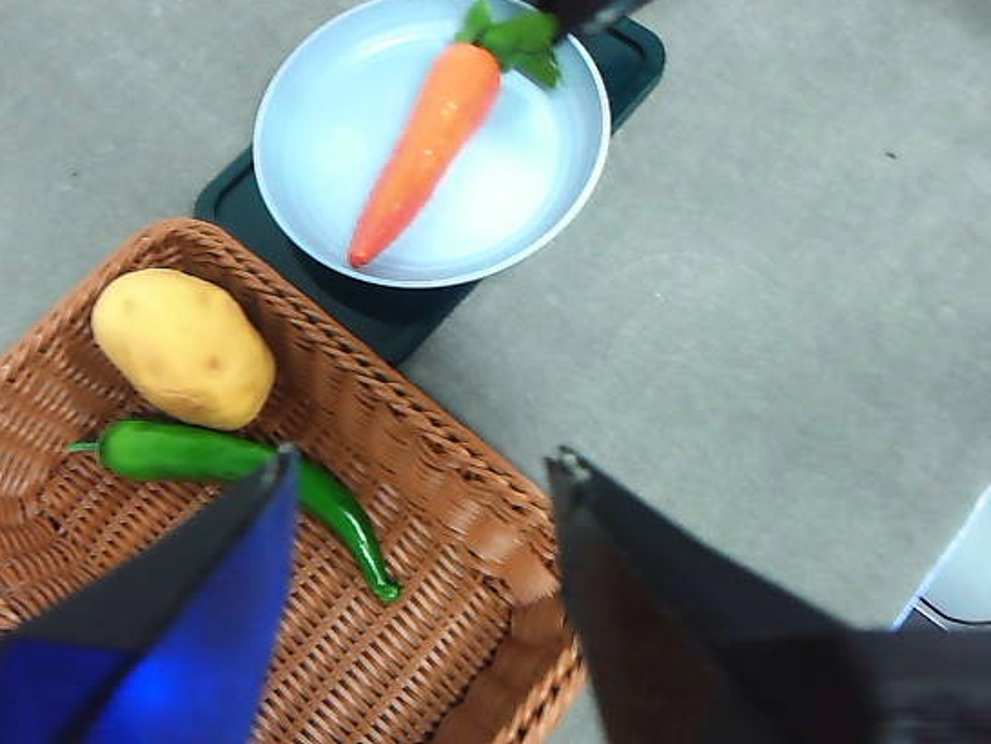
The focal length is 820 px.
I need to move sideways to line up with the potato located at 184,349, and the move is 11.0 cm left.
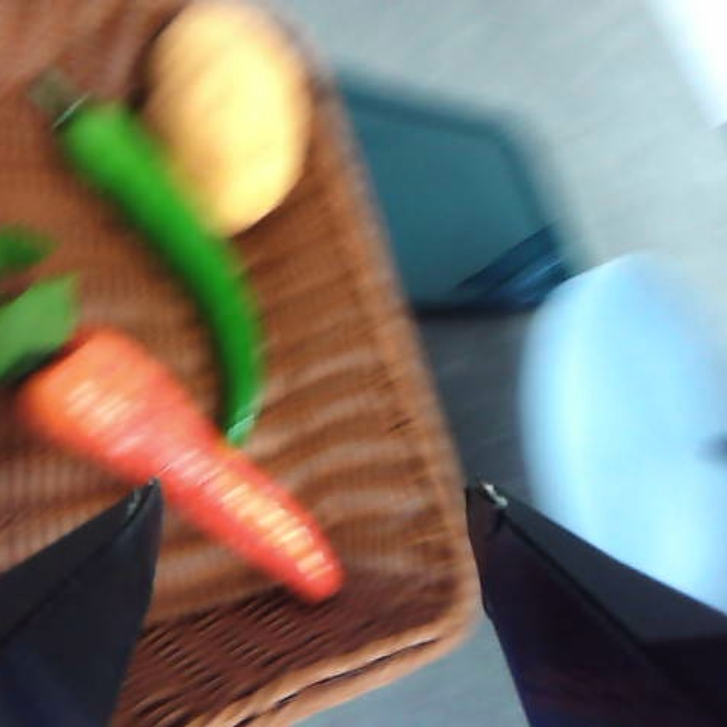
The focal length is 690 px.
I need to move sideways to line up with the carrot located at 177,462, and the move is 5.0 cm left.
